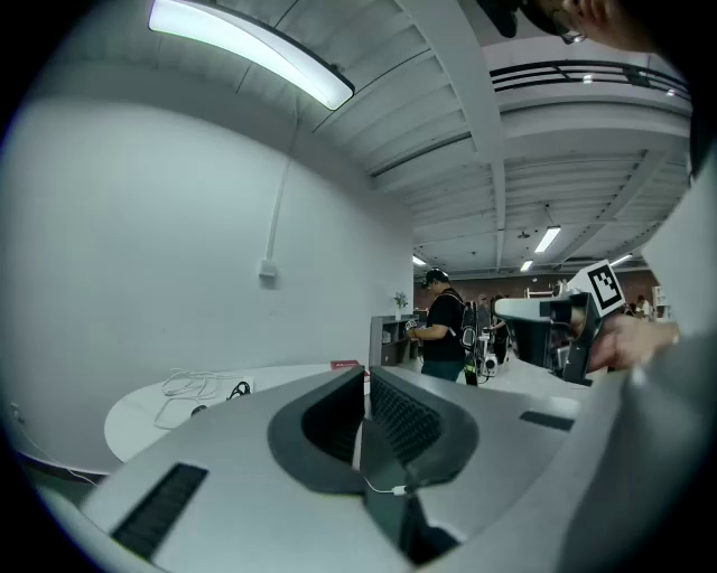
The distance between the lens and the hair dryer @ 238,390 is 46 cm.
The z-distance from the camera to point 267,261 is 88 cm.
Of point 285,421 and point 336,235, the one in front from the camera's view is point 285,421.
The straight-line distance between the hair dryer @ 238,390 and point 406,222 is 252 cm.
